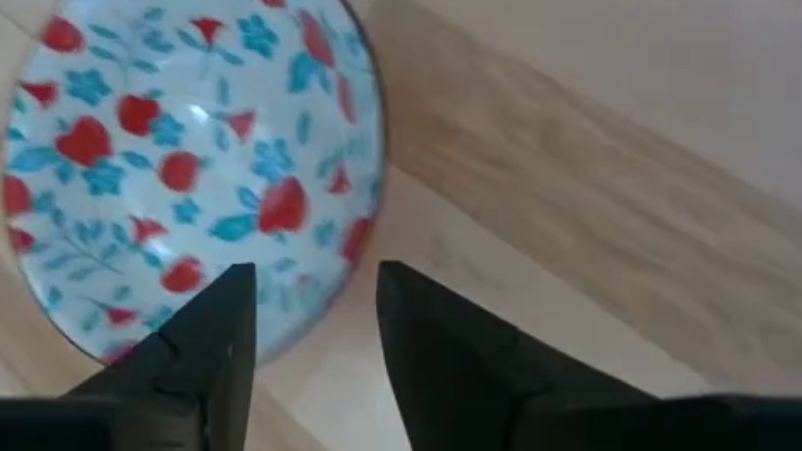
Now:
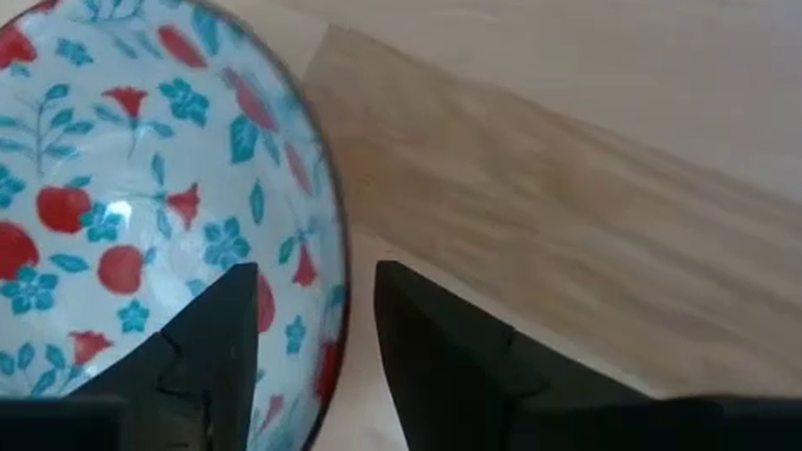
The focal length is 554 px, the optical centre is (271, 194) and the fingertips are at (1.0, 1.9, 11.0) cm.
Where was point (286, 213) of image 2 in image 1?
[329, 137]
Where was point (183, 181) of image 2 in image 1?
[242, 103]
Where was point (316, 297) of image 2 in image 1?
[348, 204]
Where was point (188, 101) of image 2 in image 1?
[259, 35]
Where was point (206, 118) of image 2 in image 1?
[272, 51]
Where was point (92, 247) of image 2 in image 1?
[157, 150]
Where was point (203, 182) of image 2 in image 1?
[260, 106]
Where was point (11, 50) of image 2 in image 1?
out of view
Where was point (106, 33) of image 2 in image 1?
out of view
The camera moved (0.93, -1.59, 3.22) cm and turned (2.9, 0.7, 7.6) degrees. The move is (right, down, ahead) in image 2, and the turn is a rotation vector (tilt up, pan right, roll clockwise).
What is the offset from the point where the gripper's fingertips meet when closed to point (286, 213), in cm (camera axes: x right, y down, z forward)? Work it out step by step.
Match in image 1: (329, 137)
Lens distortion: small
Corrected for the turn = (329, 137) rotated by (-2.9, -0.7, -7.6) degrees = (316, 159)
Shift in y = 159 − 213 = -54 px
Pixels from centre = 159 − 194 = -35 px
Depth = (focal length × move down − pixels from centre × move ahead) / shift = (554 × (-1.59) − (-35) × 3.22) / (-54) = (-880.86 − (-112.7)) / (-54) = -768.16 / (-54) = 14.2 cm
Right of the camera = (x − centre x) × depth / focal length = (286 − 271) × 14.2 / 554 = 0.4 cm
Down from the camera = (y − centre y) × depth / focal length = (213 − 194) × 14.2 / 554 = 0.5 cm
From the fingertips = (right, down, depth) − fingertips = (0.4, 0.5, 14.2) − (1.0, 1.9, 11.0) = (-0.6, -1.4, 3.2) cm
Between the fingers? no
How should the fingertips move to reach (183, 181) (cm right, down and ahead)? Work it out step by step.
Match in image 1: (242, 103)
Lens distortion: small
Corrected for the turn = (242, 103) rotated by (-2.9, -0.7, -7.6) degrees = (226, 136)
Shift in y = 136 − 181 = -45 px
Pixels from centre = 136 − 194 = -58 px
Depth = (focal length × move down − pixels from centre × move ahead) / shift = (554 × (-1.59) − (-58) × 3.22) / (-45) = (-880.86 − (-186.76)) / (-45) = -694.1 / (-45) = 15.4 cm
Right of the camera = (x − centre x) × depth / focal length = (183 − 271) × 15.4 / 554 = -2.4 cm
Down from the camera = (y − centre y) × depth / focal length = (181 − 194) × 15.4 / 554 = -0.4 cm
From the fingertips = (right, down, depth) − fingertips = (-2.4, -0.4, 15.4) − (1.0, 1.9, 11.0) = (-3.4, -2.3, 4.4) cm
Between the fingers? no
